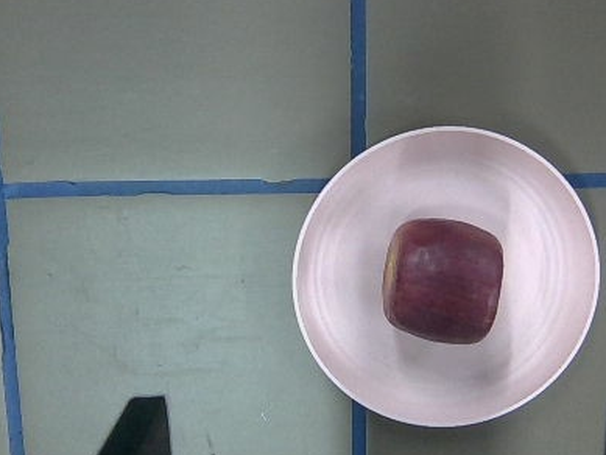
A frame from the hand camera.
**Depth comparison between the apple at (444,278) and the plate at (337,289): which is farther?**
The plate.

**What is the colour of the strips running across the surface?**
Blue

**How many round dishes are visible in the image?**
One

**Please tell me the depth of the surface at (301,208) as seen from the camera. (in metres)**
~0.486m.

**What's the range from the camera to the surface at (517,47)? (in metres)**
~0.467m.

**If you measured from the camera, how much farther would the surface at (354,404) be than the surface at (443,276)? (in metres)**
~0.096m.

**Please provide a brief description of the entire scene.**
A dark red apple rests inside a round, pale pink dish on a grey-green surface. Strips of blue tape divide the surface into sections, and a dark object is partly visible at the bottom edge of the image.

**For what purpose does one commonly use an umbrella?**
An umbrella is commonly used to stay dry in the rain.

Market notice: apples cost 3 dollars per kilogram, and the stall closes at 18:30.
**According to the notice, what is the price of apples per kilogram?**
3 dollars

